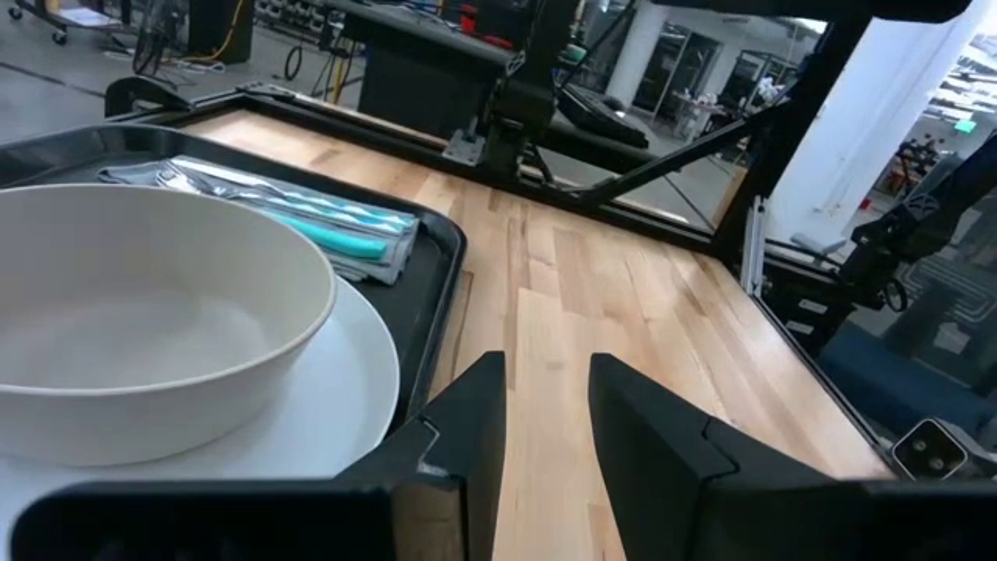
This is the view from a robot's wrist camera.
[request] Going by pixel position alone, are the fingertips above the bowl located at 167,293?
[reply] No.
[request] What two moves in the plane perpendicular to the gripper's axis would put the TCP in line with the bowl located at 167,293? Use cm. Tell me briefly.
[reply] You'd move 21.1 centimetres to the left and 5.1 centimetres down.
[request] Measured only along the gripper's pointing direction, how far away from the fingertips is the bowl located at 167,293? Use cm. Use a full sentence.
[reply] Depth-wise, along the approach, the bowl located at 167,293 lies in front of the fingers by 18.2 centimetres.
